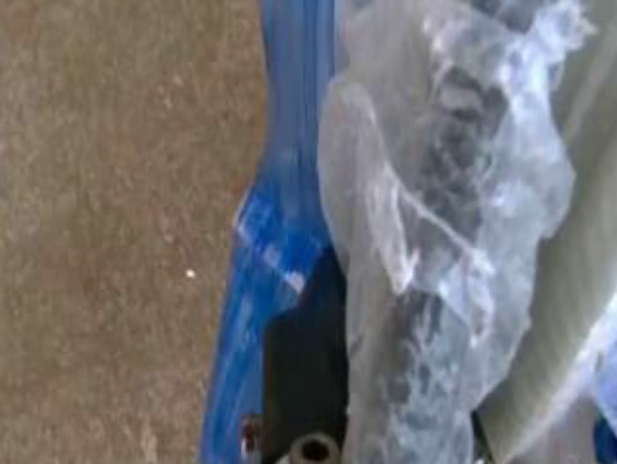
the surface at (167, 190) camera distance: 385 millimetres
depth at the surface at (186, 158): 391 millimetres
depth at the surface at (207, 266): 375 millimetres
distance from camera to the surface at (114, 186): 385 millimetres
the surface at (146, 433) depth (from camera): 349 millimetres
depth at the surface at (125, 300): 368 millimetres
